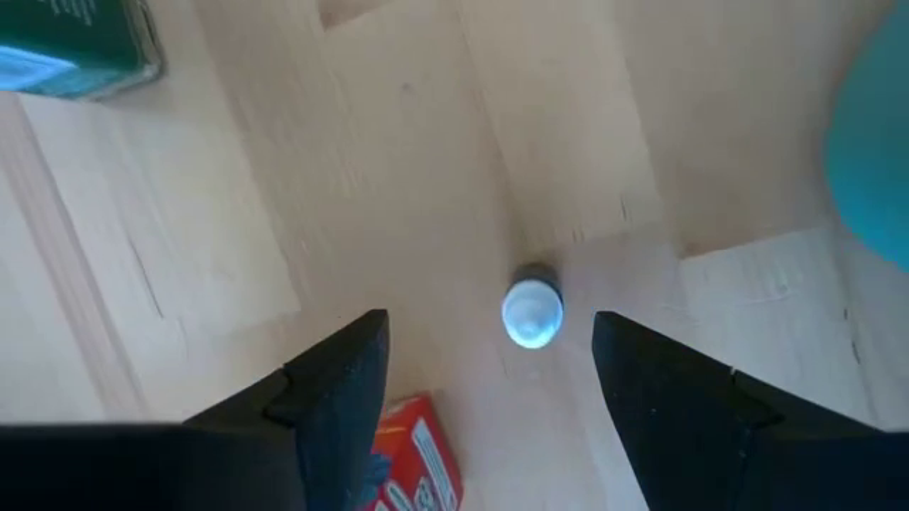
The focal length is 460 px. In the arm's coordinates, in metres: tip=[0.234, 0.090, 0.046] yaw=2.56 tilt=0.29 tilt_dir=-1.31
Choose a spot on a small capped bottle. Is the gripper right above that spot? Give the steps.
Small capped bottle: pixel (533, 312)
Going straight down, the gripper lands at: (509, 300)
Error right in the picture ≈ 0.007 m
Error up in the picture ≈ -0.003 m
Picture right, in the arm's axes = (cos(yaw), sin(yaw)) = (cos(2.56), sin(2.56)) = (-0.836, 0.549)
Picture up, in the arm's axes = (-sin(yaw), cos(yaw)) = (-0.549, -0.836)
Move = error right × picture right + error up × picture up = 0.007 × (-0.836, 0.549) + (-0.003) × (-0.549, -0.836) = (-0.004, 0.006) m
New position = tip + move = (0.234, 0.090) + (-0.004, 0.006) = (0.230, 0.096) m
Length of the move = √((-0.004)² + 0.006²) = 0.007 m
Lined up (within 0.02 m)? 0.007 < 0.02, so yes
